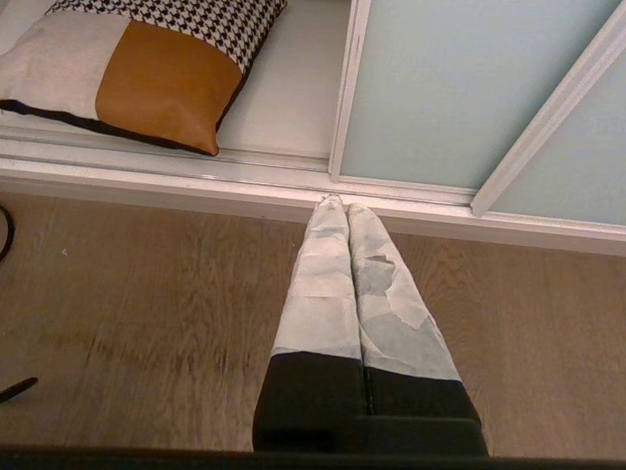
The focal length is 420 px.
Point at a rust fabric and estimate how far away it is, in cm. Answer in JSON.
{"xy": [171, 79], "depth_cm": 66.0}
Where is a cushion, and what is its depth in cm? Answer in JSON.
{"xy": [128, 67], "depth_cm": 66.5}
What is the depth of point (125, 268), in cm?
73.5
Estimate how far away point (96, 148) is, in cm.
75.6
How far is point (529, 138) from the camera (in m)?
0.549
